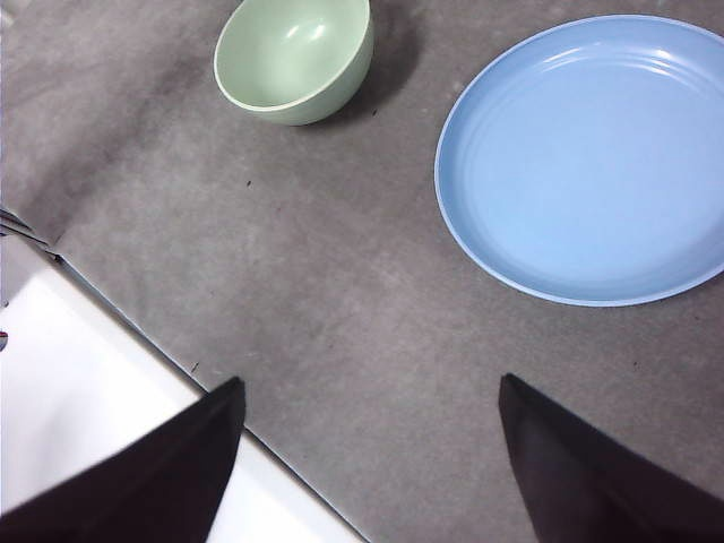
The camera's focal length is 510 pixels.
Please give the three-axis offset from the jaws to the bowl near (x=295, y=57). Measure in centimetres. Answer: It needs 6.8 centimeters left, 8.4 centimeters up and 39.9 centimeters forward.
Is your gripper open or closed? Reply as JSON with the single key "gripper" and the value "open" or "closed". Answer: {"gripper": "open"}
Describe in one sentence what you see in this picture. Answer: A round blue plate and a pale green bowl sit on a grey-brown surface beside a white area, with the two dark fingers of my gripper in the foreground.
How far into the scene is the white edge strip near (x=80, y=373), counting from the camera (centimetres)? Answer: It's roughly 43.1 centimeters from the lens.
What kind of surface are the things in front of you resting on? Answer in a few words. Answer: A mottled grey-brown surface
